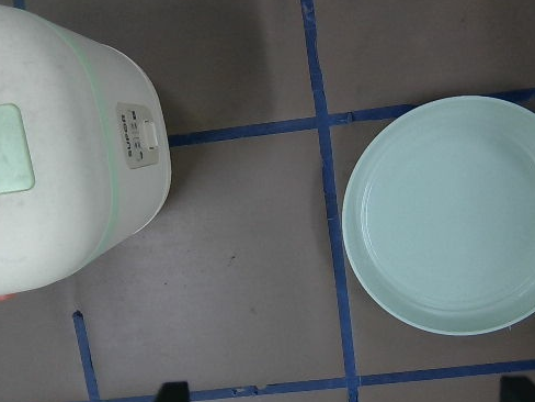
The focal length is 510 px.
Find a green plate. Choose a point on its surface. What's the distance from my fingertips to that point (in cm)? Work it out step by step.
Where the fingertips would meet: pixel (342, 393), depth ≈ 16.0 cm
Green plate: pixel (466, 205), depth ≈ 43.5 cm
Forward = object depth − fingertip depth = 43.5 − 16.0 = 27.5 cm
Right of the fingertips ≈ 12.5 cm
Down from the fingertips ≈ -5.7 cm
Straight-line distance = √(forward² + right² + down²) = √(27.5² + 12.5² + (-5.7)²) = 30.7 cm
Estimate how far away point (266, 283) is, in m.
0.461
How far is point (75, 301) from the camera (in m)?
0.472
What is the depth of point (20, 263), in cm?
27.4
